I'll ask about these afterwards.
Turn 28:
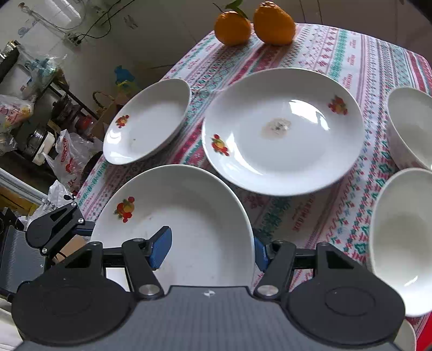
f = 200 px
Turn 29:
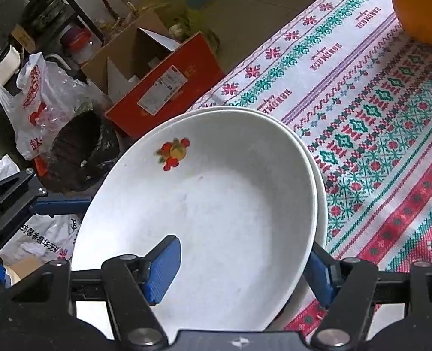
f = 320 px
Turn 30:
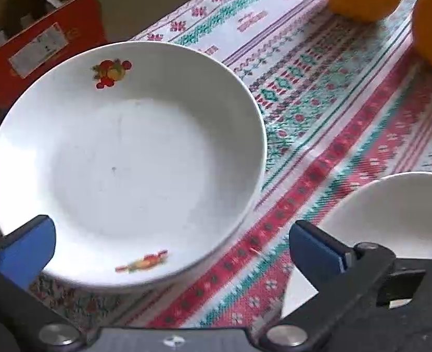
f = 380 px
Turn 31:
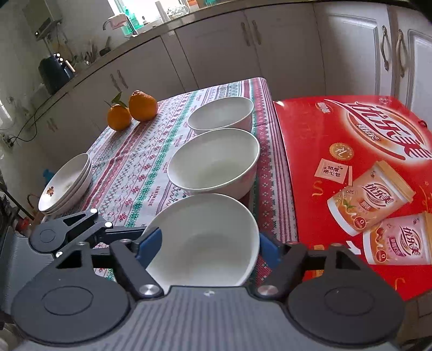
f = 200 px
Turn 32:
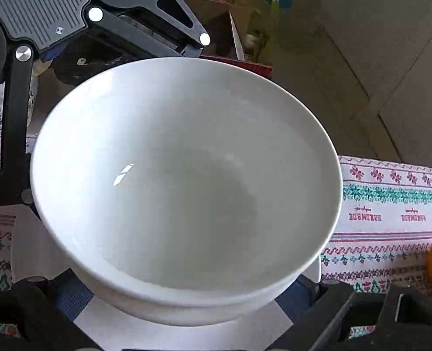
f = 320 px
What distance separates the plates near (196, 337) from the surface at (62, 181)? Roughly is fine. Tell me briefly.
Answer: My estimate is 117mm.
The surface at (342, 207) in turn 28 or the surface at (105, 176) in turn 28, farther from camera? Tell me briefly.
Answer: The surface at (105, 176) in turn 28 is the farther one.
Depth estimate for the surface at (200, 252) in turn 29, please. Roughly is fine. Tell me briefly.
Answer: Roughly 185mm from the viewpoint.
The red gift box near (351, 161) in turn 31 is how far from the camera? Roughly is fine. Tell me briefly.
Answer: I'd say 235mm.
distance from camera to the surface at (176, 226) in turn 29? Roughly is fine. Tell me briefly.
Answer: 204mm or so.
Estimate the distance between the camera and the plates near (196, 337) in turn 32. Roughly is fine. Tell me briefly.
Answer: It's 166mm away.
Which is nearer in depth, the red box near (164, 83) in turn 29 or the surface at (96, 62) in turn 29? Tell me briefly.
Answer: Should be the red box near (164, 83) in turn 29.
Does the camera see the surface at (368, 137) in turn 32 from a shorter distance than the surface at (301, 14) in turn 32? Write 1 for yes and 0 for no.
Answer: 1
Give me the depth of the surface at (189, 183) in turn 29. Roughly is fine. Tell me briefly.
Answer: Somewhere near 216mm.
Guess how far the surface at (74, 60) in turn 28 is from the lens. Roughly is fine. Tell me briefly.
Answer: Approximately 1148mm.
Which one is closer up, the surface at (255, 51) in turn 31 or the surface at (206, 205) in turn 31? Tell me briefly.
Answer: The surface at (206, 205) in turn 31 is nearer the lens.
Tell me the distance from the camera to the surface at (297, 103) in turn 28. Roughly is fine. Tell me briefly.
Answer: 225mm.
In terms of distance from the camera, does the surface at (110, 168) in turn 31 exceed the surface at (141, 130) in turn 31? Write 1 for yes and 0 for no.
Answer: 0
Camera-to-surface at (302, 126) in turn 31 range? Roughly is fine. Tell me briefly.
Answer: Looks like 317mm.
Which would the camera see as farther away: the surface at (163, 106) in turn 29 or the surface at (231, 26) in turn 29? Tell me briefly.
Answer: I think the surface at (231, 26) in turn 29.
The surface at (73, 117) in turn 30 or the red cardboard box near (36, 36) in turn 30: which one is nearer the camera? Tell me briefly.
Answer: The surface at (73, 117) in turn 30, I think.
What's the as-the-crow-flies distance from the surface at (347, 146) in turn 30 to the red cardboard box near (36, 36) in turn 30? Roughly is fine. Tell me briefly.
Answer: I'd say 680mm.
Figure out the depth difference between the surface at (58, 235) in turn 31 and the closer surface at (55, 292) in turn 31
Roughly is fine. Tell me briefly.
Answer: It's 106mm deeper.
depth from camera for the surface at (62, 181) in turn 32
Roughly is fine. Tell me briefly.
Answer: Close to 102mm.
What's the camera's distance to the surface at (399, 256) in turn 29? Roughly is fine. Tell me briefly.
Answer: Somewhere near 170mm.
